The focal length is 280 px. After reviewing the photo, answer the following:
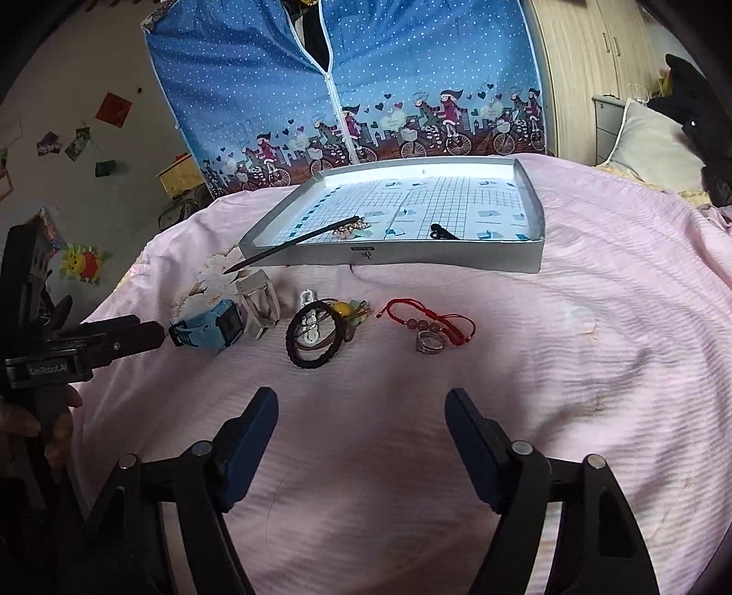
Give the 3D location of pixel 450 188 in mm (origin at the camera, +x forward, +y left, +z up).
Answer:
(356, -127, 185)

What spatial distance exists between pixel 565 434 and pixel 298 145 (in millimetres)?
1168

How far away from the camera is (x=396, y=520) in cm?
11.0

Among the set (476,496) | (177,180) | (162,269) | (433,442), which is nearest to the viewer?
(476,496)

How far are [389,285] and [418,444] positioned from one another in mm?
144

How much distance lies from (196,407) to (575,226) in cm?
39.3

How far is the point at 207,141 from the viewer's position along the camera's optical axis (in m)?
0.943

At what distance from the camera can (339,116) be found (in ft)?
2.711

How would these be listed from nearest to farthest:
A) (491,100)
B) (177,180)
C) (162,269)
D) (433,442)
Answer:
(433,442) < (162,269) < (491,100) < (177,180)

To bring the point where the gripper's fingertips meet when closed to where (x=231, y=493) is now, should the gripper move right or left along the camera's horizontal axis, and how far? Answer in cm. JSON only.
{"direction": "left", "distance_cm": 3.7}

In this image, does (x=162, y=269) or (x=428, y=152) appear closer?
(x=162, y=269)

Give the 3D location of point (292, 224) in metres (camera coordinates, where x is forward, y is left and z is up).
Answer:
(0.403, 0.105, 0.144)

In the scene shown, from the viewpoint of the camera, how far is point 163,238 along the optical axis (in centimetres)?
60.0

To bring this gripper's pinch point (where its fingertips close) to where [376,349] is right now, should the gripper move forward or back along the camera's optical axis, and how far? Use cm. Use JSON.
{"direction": "forward", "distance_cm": 7.4}

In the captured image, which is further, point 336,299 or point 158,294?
point 158,294

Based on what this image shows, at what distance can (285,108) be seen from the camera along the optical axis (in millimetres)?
821

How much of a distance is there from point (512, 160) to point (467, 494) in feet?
1.404

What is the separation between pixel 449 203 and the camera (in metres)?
0.324

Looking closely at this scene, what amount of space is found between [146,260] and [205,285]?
1.448 feet

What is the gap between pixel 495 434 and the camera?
7.8 cm

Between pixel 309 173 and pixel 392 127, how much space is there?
0.390 metres

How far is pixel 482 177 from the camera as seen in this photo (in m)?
0.361

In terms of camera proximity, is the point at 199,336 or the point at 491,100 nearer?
the point at 199,336

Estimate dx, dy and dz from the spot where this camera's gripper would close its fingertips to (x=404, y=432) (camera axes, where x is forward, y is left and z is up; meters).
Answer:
(0.018, -0.023, -0.027)

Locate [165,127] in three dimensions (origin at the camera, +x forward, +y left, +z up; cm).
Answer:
(160.9, 175.2, 171.6)

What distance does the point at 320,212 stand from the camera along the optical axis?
399 millimetres

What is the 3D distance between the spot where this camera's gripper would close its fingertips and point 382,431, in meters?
0.037
